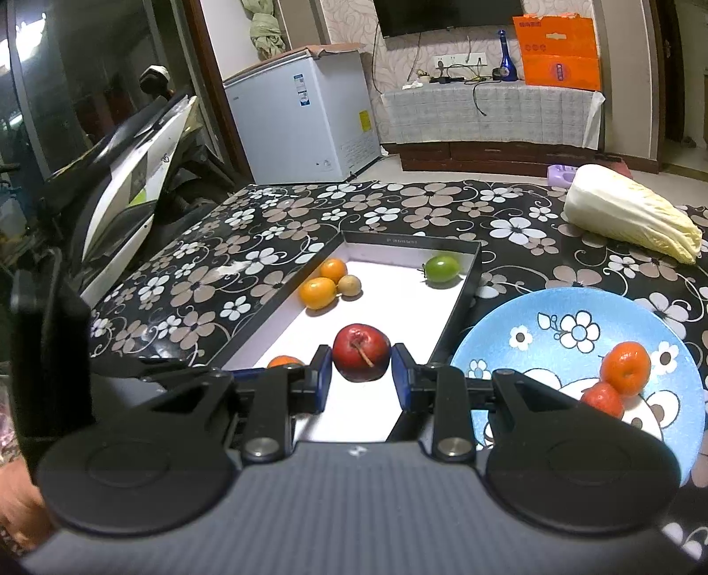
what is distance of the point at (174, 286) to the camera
48.3 centimetres from the camera.
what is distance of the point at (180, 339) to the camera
36.6 centimetres from the camera.
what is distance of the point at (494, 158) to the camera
161.5 centimetres from the camera.
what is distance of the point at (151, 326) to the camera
40.3 centimetres from the camera.
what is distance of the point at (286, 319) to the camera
33.8 centimetres from the camera.
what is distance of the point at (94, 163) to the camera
83.1 centimetres from the camera.
